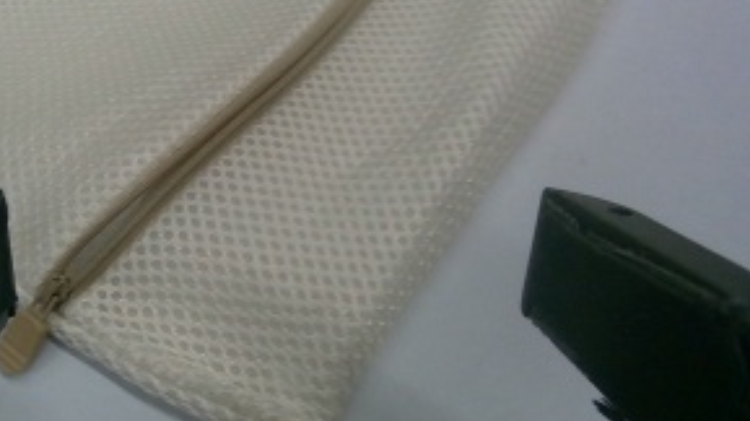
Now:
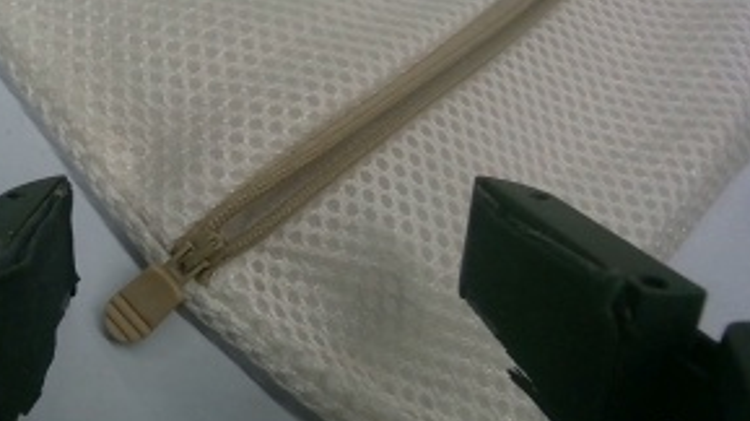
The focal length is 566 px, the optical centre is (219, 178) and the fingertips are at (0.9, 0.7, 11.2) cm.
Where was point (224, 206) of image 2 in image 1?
[65, 254]
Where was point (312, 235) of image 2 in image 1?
[140, 261]
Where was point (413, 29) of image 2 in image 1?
[214, 90]
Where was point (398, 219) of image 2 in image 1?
[205, 234]
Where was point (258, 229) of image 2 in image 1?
[99, 266]
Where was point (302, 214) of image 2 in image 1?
[131, 247]
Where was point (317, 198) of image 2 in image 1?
[142, 233]
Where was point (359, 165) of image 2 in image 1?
[173, 200]
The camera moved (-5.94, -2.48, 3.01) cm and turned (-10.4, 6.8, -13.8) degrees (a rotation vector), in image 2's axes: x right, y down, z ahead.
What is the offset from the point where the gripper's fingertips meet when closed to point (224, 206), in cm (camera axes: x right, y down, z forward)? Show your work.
In image 1: (65, 254)
Lens distortion: small
Without the rotation = (65, 254) rotated by (10.4, -6.8, 13.8) degrees = (-11, 104)
Shift in x = -11 - 224 = -235 px
Pixels from centre = -11 - 219 = -230 px
Depth = (focal length × move right - pixels from centre × move ahead) / shift = (566 × (-5.94) - (-230) × 3.01) / (-235) = (-3362.04 - (-692.3)) / (-235) = -2669.74 / (-235) = 11.4 cm
Right of the camera = (x - centre x) × depth / focal length = (224 - 219) × 11.4 / 566 = 0.1 cm
Down from the camera = (y - centre y) × depth / focal length = (206 - 178) × 11.4 / 566 = 0.6 cm
From the fingertips = (right, down, depth) - fingertips = (0.1, 0.6, 11.4) - (0.9, 0.7, 11.2) = (-0.8, -0.1, 0.2) cm
Is that point where the fingertips would close? yes
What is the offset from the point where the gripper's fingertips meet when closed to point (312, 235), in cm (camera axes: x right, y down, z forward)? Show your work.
In image 1: (140, 261)
Lens distortion: small
Without the rotation = (140, 261) rotated by (10.4, -6.8, 13.8) degrees = (66, 130)
Shift in x = 66 - 312 = -246 px
Pixels from centre = 66 - 219 = -153 px
Depth = (focal length × move right - pixels from centre × move ahead) / shift = (566 × (-5.94) - (-153) × 3.01) / (-246) = (-3362.04 - (-460.53)) / (-246) = -2901.51 / (-246) = 11.8 cm
Right of the camera = (x - centre x) × depth / focal length = (312 - 219) × 11.8 / 566 = 1.9 cm
Down from the camera = (y - centre y) × depth / focal length = (235 - 178) × 11.8 / 566 = 1.2 cm
From the fingertips = (right, down, depth) - fingertips = (1.9, 1.2, 11.8) - (0.9, 0.7, 11.2) = (1.0, 0.5, 0.6) cm
Is that point where the fingertips would close? yes
